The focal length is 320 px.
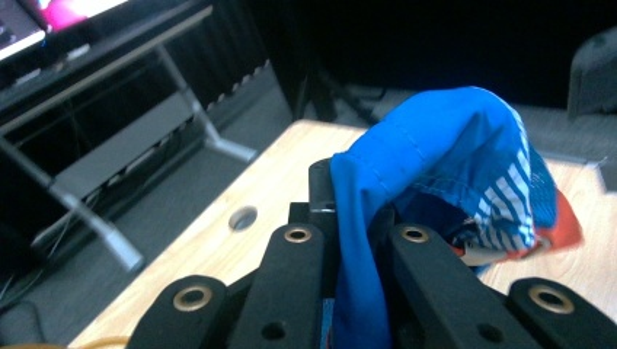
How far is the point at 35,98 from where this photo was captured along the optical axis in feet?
2.760

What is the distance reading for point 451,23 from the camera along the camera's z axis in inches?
45.76

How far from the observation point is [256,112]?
2093 mm

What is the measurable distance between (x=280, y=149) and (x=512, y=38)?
3.193 ft

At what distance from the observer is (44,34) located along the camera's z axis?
1321mm

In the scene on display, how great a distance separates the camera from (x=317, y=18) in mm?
1503

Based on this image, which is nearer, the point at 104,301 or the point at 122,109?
the point at 104,301

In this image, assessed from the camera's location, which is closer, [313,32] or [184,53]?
[313,32]

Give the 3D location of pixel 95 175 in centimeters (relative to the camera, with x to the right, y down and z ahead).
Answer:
(-101.5, 0.1, 149.2)

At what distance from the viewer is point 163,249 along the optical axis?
1.420 m

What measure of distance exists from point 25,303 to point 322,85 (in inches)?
67.68

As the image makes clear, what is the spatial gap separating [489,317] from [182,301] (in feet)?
0.170

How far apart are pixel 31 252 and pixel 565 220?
5.807 feet

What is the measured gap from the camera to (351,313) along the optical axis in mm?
72

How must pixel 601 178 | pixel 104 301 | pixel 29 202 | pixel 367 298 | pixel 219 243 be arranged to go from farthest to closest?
pixel 29 202
pixel 104 301
pixel 219 243
pixel 601 178
pixel 367 298

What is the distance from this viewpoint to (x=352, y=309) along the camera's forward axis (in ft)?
0.233

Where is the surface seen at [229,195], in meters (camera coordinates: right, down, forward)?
(-0.140, 0.036, 0.558)

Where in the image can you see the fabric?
(444, 146)
